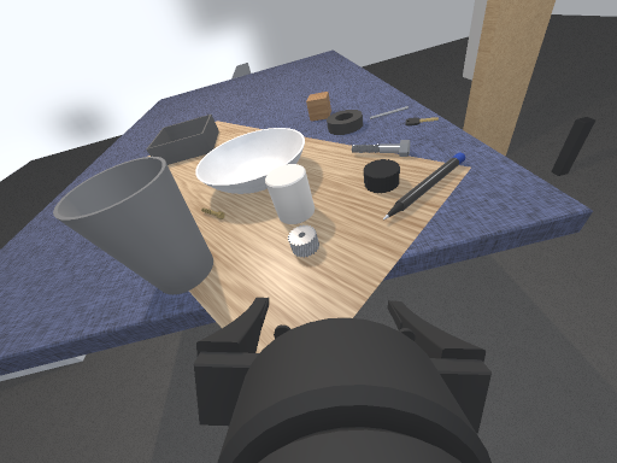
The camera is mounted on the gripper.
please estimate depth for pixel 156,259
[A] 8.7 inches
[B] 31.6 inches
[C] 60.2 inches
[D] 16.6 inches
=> [A] 8.7 inches
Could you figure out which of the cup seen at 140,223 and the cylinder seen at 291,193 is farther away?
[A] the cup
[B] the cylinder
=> [B] the cylinder
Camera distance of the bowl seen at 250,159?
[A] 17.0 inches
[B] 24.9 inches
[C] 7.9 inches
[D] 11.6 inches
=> [A] 17.0 inches
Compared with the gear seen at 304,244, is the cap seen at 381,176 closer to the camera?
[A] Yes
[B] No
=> [B] No
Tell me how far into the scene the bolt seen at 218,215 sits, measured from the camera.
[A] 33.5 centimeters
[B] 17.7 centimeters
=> [A] 33.5 centimeters
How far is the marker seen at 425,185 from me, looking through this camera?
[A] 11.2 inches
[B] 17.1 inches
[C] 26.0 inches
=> [A] 11.2 inches
